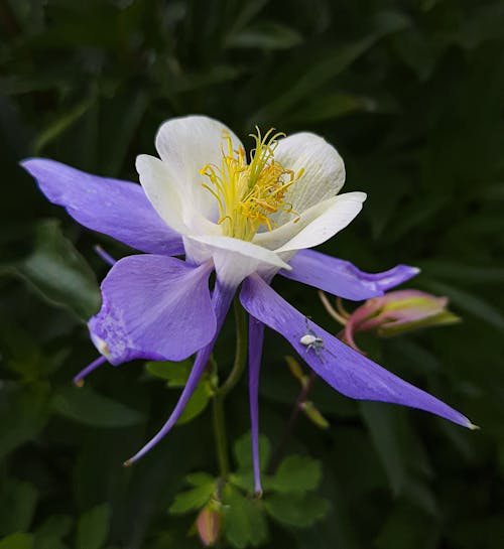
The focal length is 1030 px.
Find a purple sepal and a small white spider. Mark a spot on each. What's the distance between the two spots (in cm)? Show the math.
Purple sepal: at (339, 356), depth ≈ 15.8 cm
Small white spider: at (313, 341), depth ≈ 15.8 cm
Offset across the image ≈ 0.4 cm
Depth offset = 15.8 - 15.8 = 0.0 cm
Distance = sqrt(offset across the image^2 + depth offset^2) = sqrt(0.4^2 + 0.0^2) = 0.4 cm
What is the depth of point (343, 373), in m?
0.155
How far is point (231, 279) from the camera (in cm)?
16.3
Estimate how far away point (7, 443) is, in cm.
21.8
